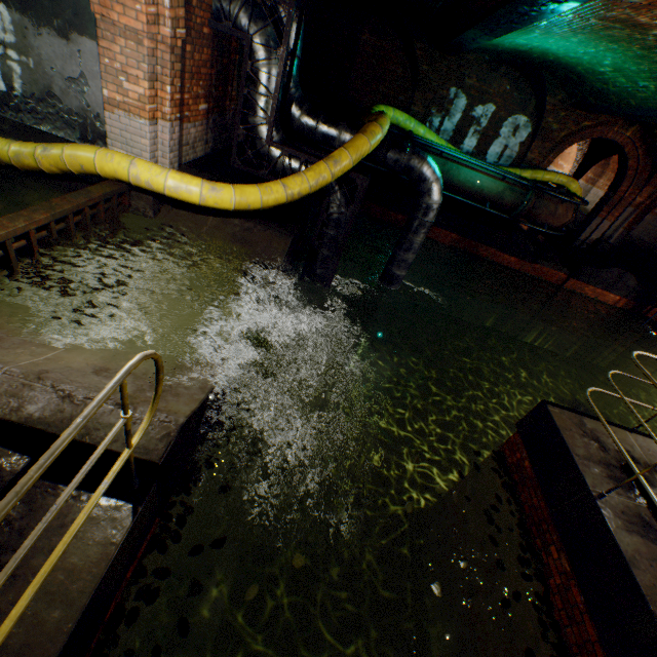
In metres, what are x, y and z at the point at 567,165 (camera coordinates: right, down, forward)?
(19.42, -13.24, 26.73)

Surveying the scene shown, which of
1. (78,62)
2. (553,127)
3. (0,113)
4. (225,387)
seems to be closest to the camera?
(225,387)

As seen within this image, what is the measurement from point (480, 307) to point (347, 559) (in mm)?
12031

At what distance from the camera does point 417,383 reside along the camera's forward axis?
12883 millimetres

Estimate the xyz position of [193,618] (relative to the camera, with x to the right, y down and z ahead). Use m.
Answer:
(-2.25, 4.83, 5.48)

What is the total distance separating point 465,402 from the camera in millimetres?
12609

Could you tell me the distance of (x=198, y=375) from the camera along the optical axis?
11.6 ft

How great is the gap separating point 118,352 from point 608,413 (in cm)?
1922

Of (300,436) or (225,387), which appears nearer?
(225,387)

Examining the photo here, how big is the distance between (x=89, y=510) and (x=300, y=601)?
6.29 meters

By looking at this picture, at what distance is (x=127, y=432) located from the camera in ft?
6.82

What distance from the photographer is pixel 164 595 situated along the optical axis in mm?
5270

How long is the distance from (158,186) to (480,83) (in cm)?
1296

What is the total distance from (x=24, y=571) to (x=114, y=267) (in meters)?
3.78

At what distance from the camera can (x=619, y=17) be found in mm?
4805

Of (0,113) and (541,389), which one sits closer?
(0,113)

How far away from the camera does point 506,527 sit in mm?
5102

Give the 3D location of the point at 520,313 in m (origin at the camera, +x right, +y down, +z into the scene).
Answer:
(8.97, -0.69, 15.31)

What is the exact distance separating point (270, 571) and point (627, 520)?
6017mm

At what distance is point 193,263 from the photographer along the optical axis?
5.25 meters

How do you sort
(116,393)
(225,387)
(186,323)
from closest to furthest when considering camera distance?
(116,393) < (225,387) < (186,323)

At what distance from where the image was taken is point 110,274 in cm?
457

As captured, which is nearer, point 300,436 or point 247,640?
point 247,640
